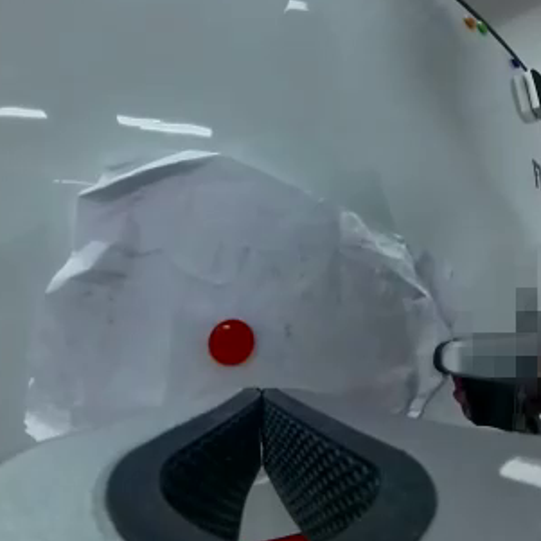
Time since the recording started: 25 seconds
Can the hand, opened 75 mm, get around the object seen at (229,340)? (Y/N)

Y.

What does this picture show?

A dark two-fingered gripper points toward a round red object on a crumpled whitish sheet, with a pale, shiny surface around it.

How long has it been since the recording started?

It has been 25 seconds since the recording started.

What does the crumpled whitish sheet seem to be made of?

It seems to be made of paper.

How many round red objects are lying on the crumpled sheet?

Just one

